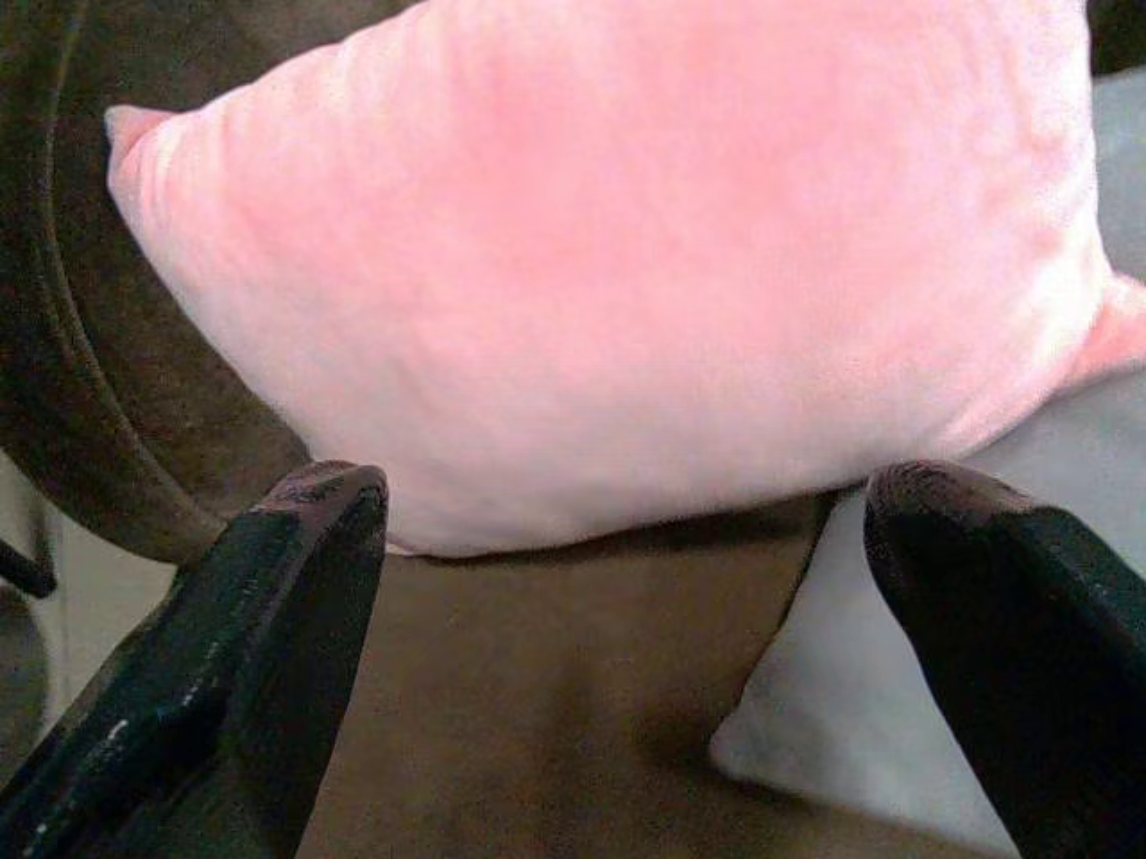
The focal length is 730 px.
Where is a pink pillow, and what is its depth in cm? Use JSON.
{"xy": [598, 267], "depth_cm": 22.9}
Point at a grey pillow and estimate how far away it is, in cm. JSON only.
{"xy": [837, 723], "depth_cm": 25.8}
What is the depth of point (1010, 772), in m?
0.076
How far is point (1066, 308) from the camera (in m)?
0.234
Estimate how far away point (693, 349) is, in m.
0.233
